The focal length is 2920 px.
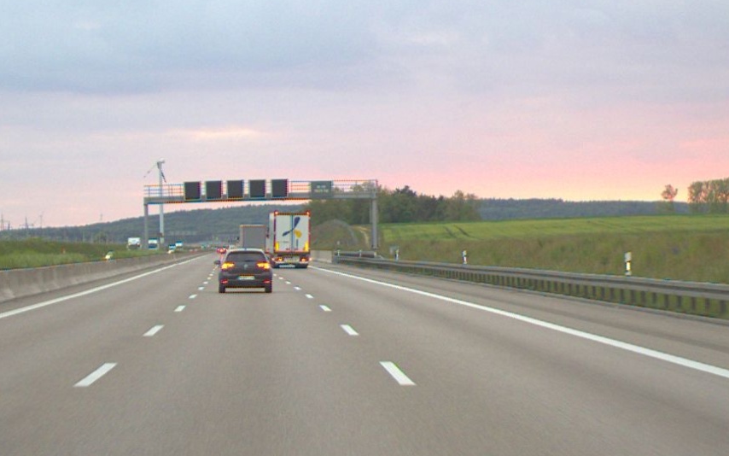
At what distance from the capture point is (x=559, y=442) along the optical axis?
22.2 meters

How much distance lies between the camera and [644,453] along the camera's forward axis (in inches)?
835

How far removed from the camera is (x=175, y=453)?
2090 centimetres

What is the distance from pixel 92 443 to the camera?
21.7 m

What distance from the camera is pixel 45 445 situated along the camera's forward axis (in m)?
21.6

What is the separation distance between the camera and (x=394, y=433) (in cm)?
2322
